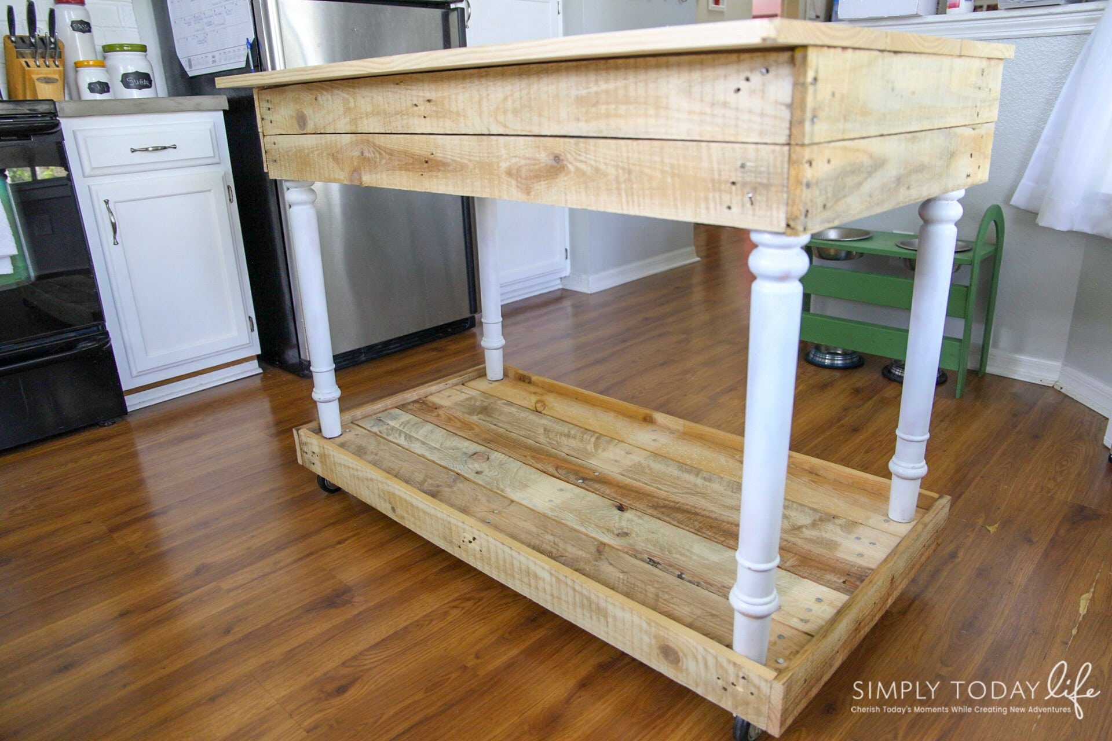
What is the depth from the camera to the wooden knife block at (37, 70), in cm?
227.1
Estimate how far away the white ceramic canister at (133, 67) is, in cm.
243.9
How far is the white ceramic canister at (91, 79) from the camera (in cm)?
236.3
